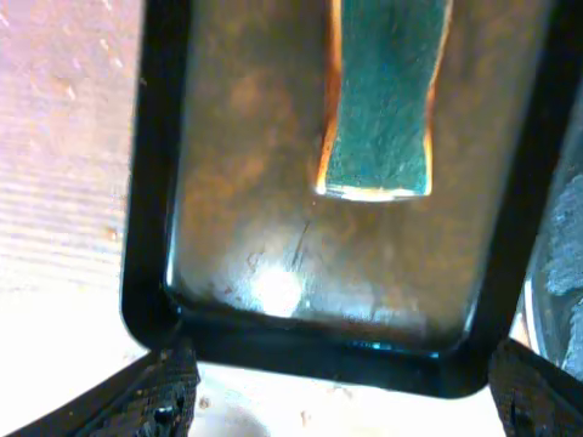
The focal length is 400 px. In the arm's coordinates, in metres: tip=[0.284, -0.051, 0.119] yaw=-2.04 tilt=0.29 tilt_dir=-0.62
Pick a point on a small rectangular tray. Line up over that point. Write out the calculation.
Small rectangular tray: pixel (258, 206)
Spot straight below the gripper: (332, 243)
Offset right in the picture ≈ -0.040 m
Offset up in the picture ≈ 0.020 m
Picture right, in the arm's axes = (cos(yaw), sin(yaw)) = (cos(-2.04), sin(-2.04)) = (-0.452, -0.892)
Picture up, in the arm's axes = (-sin(yaw), cos(yaw)) = (0.892, -0.452)
Move = offset right × picture right + offset up × picture up = -0.040 × (-0.452, -0.892) + 0.020 × (0.892, -0.452) = (0.036, 0.027) m
New position = tip + move = (0.284, -0.051) + (0.036, 0.027) = (0.320, -0.024) m
Distance to move = √(0.036² + 0.027²) = 0.045 m
Lined up to begin with (within 0.02 m)? 0.045 ≥ 0.02, so no
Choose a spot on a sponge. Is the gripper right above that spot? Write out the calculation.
Sponge: pixel (380, 111)
Spot straight below the gripper: (332, 243)
Offset right in the picture ≈ 0.020 m
Offset up in the picture ≈ 0.069 m
Picture right, in the arm's axes = (cos(yaw), sin(yaw)) = (cos(-2.04), sin(-2.04)) = (-0.452, -0.892)
Picture up, in the arm's axes = (-sin(yaw), cos(yaw)) = (0.892, -0.452)
Move = offset right × picture right + offset up × picture up = 0.020 × (-0.452, -0.892) + 0.069 × (0.892, -0.452) = (0.053, -0.049) m
New position = tip + move = (0.284, -0.051) + (0.053, -0.049) = (0.337, -0.100) m
Distance to move = √(0.053² + (-0.049)²) = 0.072 m
Lined up (within 0.02 m)? 0.072 ≥ 0.02, so no
